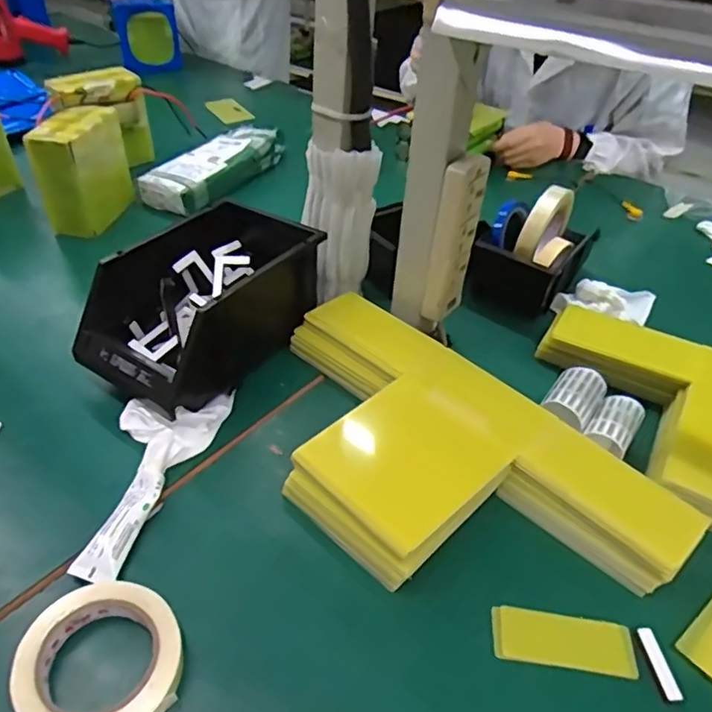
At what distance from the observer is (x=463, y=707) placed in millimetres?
404

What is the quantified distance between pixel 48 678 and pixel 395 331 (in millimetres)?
432

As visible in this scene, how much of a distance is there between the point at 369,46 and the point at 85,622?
54.2 centimetres

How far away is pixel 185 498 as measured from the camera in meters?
0.520

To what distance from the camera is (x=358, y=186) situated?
64.7cm

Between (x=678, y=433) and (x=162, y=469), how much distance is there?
1.584 ft

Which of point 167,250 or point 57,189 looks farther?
point 57,189

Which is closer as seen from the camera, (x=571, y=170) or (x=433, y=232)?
(x=433, y=232)

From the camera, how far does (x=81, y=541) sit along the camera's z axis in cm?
46.5

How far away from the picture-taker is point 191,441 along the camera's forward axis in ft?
1.830

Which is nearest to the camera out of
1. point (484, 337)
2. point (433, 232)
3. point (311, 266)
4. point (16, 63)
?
point (433, 232)

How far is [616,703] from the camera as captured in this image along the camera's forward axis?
1.373 feet

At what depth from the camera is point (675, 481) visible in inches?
21.09

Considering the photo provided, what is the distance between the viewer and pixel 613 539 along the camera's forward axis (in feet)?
1.641

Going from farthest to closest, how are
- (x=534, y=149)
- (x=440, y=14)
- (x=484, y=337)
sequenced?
(x=534, y=149), (x=484, y=337), (x=440, y=14)

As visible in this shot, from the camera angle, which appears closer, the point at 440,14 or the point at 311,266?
the point at 440,14

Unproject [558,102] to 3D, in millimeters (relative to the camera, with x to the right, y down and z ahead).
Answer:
(353, -445, 1114)

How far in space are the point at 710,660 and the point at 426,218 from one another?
44.1 centimetres

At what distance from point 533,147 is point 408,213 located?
0.541 meters

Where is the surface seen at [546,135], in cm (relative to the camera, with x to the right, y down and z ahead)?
(32.2, -37.4, 106.9)

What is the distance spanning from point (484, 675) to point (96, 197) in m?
0.817

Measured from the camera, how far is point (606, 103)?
109.6 cm

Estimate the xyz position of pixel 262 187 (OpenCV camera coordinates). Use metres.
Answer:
(-0.169, -0.299, 1.068)
